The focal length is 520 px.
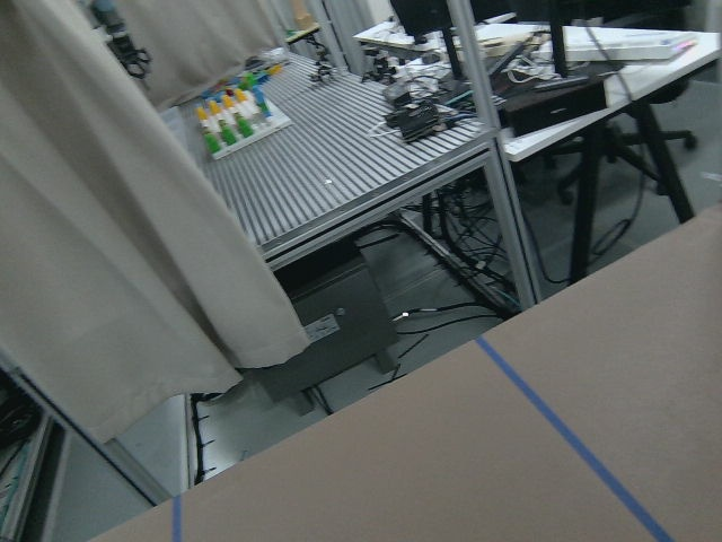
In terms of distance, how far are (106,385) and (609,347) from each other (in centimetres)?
104.7

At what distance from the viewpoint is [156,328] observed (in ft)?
3.700

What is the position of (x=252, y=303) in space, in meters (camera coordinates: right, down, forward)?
(-0.231, 0.064, 1.112)

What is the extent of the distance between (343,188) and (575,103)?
1.881ft

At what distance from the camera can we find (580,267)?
150.3 centimetres

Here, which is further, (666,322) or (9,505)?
(9,505)

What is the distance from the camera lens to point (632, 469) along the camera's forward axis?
437 mm

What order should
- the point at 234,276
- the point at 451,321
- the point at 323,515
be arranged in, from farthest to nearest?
1. the point at 451,321
2. the point at 234,276
3. the point at 323,515

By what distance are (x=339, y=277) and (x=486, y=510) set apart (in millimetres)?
1024

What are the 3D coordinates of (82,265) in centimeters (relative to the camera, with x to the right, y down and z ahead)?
(-55.8, -1.5, 105.1)

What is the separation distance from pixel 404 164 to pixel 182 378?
0.707 m

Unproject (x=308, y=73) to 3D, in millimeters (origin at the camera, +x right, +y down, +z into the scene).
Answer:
(-246, -933, 2455)

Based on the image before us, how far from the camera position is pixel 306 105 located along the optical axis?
77.57 inches

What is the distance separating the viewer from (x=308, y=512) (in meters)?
0.523

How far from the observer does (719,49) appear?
125.8cm

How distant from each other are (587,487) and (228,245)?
0.797m

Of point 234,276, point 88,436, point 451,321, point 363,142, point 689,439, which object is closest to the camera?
point 689,439

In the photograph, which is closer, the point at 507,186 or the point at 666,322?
the point at 666,322

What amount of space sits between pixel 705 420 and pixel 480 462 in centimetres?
19.7

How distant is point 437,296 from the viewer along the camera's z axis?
1.960 metres

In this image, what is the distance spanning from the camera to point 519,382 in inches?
21.78

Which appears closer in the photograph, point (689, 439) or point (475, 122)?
point (689, 439)

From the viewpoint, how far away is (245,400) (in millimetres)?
1900
